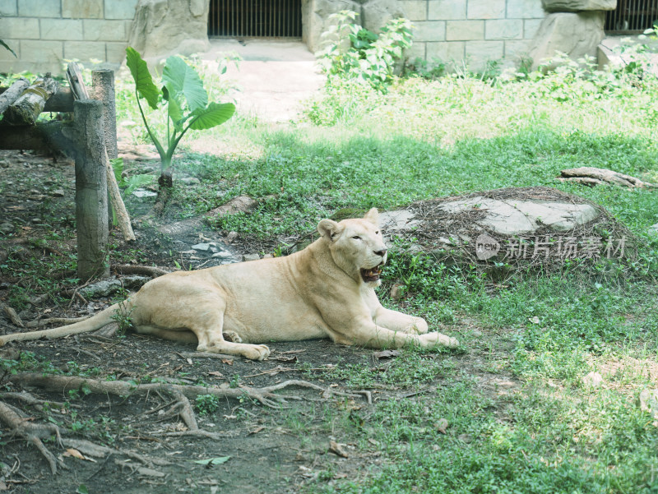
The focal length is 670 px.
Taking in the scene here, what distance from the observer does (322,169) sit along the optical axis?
32.7 ft

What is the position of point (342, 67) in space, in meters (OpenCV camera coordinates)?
(0.29, -3.83, 14.23)

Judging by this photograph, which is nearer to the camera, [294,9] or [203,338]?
[203,338]

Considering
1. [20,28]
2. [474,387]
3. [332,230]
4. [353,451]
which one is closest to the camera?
[353,451]

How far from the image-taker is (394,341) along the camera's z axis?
535 cm

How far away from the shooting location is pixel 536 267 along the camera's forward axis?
6785 millimetres

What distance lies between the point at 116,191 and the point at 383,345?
3779 mm

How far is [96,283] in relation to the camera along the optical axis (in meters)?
6.62

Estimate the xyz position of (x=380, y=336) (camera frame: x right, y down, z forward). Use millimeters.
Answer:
(418, 729, 5422)

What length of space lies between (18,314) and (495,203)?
5111mm

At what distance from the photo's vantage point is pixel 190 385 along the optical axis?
4453 millimetres

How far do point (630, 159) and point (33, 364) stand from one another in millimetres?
9292

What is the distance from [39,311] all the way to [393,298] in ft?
10.9

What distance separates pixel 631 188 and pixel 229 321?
6598mm

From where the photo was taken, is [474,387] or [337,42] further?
[337,42]

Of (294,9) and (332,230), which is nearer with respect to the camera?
(332,230)

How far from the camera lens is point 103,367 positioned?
4.80m

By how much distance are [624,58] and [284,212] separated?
9.80 metres

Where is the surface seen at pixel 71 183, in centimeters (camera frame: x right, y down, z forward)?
(-367, -90, 952)

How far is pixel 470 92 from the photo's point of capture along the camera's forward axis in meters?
13.8

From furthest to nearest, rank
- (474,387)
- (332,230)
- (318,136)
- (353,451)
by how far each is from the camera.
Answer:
(318,136), (332,230), (474,387), (353,451)

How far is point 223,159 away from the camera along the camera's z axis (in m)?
10.5

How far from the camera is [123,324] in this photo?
5.50 metres
